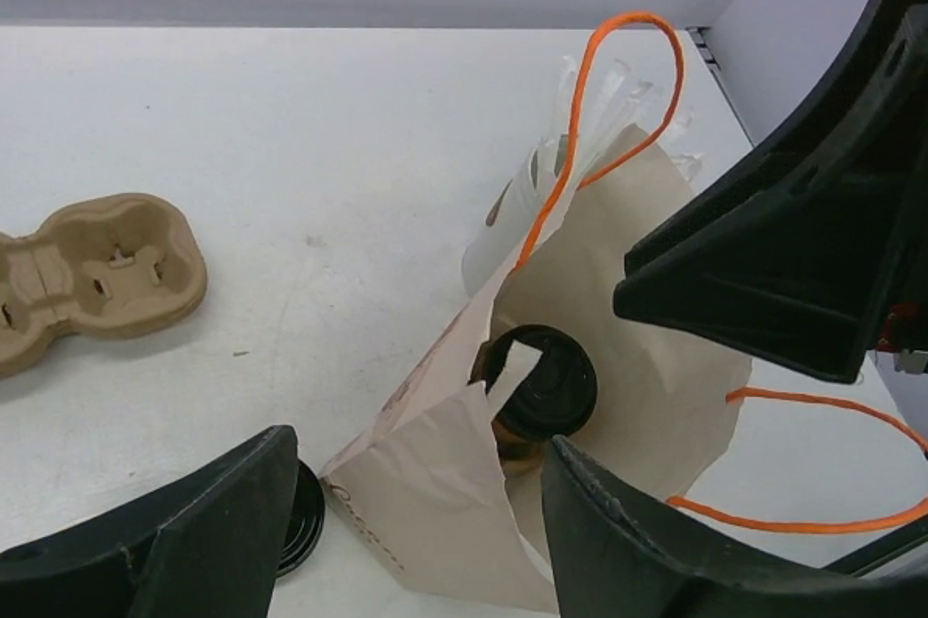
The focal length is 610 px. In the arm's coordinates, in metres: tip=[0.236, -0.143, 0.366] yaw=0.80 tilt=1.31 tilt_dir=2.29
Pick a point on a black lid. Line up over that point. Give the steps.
Black lid: pixel (304, 531)
Spot straight below the gripper: (288, 575)
Offset right in the image ~ 0.005 m
Offset up in the image ~ 0.028 m
Image right, in the arm's axes = (cos(yaw), sin(yaw)) = (cos(0.80), sin(0.80)) = (0.697, 0.717)
Image up, in the arm's axes = (-sin(yaw), cos(yaw)) = (-0.717, 0.697)
Move = offset right * image right + offset up * image up = 0.005 * (0.697, 0.717) + 0.028 * (-0.717, 0.697) = (-0.017, 0.023) m
Target = tip + move = (0.236, -0.143) + (-0.017, 0.023) = (0.219, -0.120) m
Distance to move = sqrt((-0.017)**2 + 0.023**2) = 0.029 m
Lined up before the move (within 0.02 m)? 0.029 >= 0.02, so no
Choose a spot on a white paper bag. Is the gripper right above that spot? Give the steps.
White paper bag: pixel (421, 488)
Spot straight below the gripper: (288, 575)
Offset right in the image ~ 0.049 m
Offset up in the image ~ 0.030 m
Image right, in the arm's axes = (cos(yaw), sin(yaw)) = (cos(0.80), sin(0.80)) = (0.697, 0.717)
Image up, in the arm's axes = (-sin(yaw), cos(yaw)) = (-0.717, 0.697)
Move = offset right * image right + offset up * image up = 0.049 * (0.697, 0.717) + 0.030 * (-0.717, 0.697) = (0.013, 0.056) m
Target = tip + move = (0.236, -0.143) + (0.013, 0.056) = (0.249, -0.087) m
Distance to move = sqrt(0.013**2 + 0.056**2) = 0.057 m
Lined up (within 0.02 m)? 0.057 >= 0.02, so no
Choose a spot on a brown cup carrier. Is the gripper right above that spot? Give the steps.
Brown cup carrier: pixel (114, 266)
Spot straight below the gripper: (288, 575)
Offset right in the image ~ -0.163 m
Offset up in the image ~ 0.222 m
Image right, in the arm's axes = (cos(yaw), sin(yaw)) = (cos(0.80), sin(0.80)) = (0.697, 0.717)
Image up, in the arm's axes = (-sin(yaw), cos(yaw)) = (-0.717, 0.697)
Move = offset right * image right + offset up * image up = -0.163 * (0.697, 0.717) + 0.222 * (-0.717, 0.697) = (-0.273, 0.038) m
Target = tip + move = (0.236, -0.143) + (-0.273, 0.038) = (-0.037, -0.105) m
Distance to move = sqrt((-0.273)**2 + 0.038**2) = 0.276 m
Lined up (within 0.02 m)? 0.276 >= 0.02, so no
